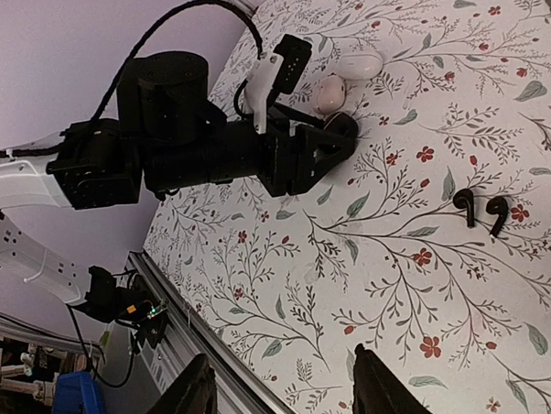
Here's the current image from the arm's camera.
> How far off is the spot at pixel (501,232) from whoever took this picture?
19.4 centimetres
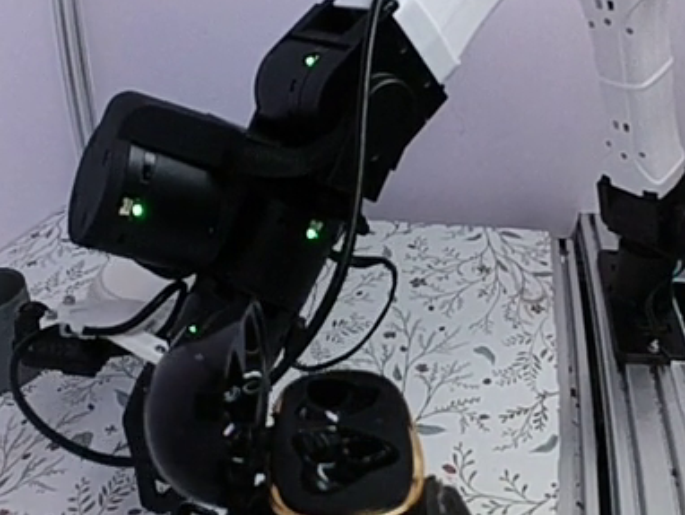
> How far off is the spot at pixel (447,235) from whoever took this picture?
72.9 centimetres
